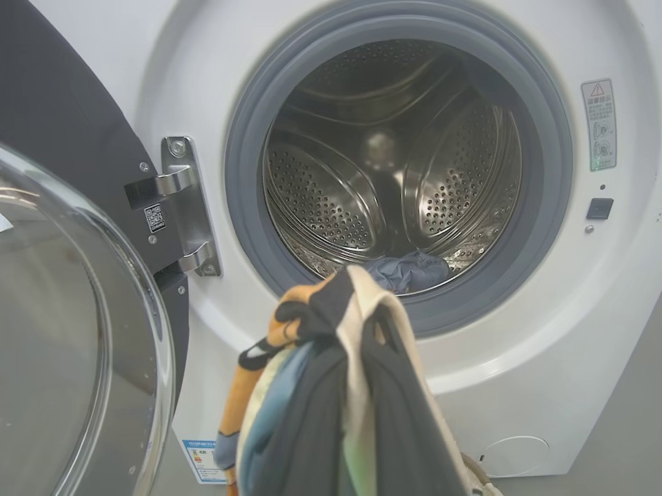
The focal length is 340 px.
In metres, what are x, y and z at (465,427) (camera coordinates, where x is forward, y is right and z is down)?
(0.436, 0.178, 0.240)

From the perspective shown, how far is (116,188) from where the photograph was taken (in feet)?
0.812

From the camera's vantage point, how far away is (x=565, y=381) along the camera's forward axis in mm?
394

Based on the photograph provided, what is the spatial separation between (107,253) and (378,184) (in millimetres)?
536

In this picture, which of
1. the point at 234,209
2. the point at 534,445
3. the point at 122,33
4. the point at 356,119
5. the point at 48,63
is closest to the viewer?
the point at 48,63

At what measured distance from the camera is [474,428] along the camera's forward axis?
43.7 cm

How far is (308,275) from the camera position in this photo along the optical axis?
1.403 feet

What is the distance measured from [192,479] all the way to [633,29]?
74.0cm

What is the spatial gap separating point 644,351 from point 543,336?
0.606 meters

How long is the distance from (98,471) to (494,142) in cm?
69.2

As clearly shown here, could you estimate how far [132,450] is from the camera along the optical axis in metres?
0.223

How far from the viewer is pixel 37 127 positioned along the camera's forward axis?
198 mm

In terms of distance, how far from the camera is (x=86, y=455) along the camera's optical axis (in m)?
0.238

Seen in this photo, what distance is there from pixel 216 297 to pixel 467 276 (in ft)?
0.997

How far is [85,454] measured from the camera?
238 millimetres

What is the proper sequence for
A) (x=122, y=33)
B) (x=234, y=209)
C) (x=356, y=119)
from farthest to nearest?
1. (x=356, y=119)
2. (x=234, y=209)
3. (x=122, y=33)

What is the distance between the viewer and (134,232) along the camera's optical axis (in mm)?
265

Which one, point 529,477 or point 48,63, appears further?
point 529,477

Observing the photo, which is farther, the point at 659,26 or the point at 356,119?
the point at 356,119

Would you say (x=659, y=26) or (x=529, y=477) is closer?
(x=659, y=26)

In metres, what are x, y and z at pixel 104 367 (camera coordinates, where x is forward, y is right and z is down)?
(0.247, -0.155, 0.082)

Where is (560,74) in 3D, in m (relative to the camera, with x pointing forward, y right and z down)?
(0.262, 0.196, -0.149)

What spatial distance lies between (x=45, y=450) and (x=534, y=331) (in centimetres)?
45.2
